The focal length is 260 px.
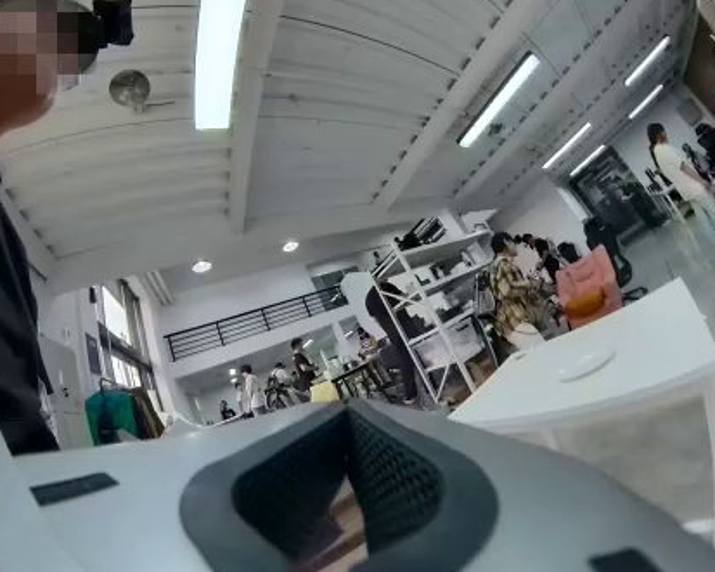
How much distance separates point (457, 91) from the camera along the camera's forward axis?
7.334 ft

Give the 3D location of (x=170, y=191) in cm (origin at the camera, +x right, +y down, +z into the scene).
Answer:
(-165.0, -82.2, 191.1)

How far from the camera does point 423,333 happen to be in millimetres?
2968

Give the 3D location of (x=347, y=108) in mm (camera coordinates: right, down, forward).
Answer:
(-82, -1587, 2049)

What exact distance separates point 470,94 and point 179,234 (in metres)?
3.349

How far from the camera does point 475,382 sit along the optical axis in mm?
2765

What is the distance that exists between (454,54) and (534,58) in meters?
0.794

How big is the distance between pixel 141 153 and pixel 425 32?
8.059ft

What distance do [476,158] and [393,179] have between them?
1.789 m

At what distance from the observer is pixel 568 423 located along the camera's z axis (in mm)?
524

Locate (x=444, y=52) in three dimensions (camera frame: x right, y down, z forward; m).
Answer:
(0.824, -2.131, 1.844)

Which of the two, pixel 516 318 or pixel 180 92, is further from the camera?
pixel 516 318

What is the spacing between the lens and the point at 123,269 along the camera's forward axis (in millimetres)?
1998

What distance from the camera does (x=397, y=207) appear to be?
4.031 metres

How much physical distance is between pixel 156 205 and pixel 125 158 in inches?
23.12

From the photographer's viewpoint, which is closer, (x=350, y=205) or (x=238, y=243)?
(x=238, y=243)

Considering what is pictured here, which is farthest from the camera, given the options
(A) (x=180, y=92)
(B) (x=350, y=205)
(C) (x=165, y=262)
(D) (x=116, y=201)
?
(B) (x=350, y=205)

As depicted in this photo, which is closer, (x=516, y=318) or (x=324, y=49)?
(x=324, y=49)

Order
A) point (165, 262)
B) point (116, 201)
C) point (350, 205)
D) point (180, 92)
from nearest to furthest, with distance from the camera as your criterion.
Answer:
1. point (180, 92)
2. point (116, 201)
3. point (165, 262)
4. point (350, 205)

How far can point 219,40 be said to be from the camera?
0.854 meters

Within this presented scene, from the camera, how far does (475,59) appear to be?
6.427 ft

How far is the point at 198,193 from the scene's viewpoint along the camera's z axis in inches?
82.57

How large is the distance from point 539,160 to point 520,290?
16.152ft
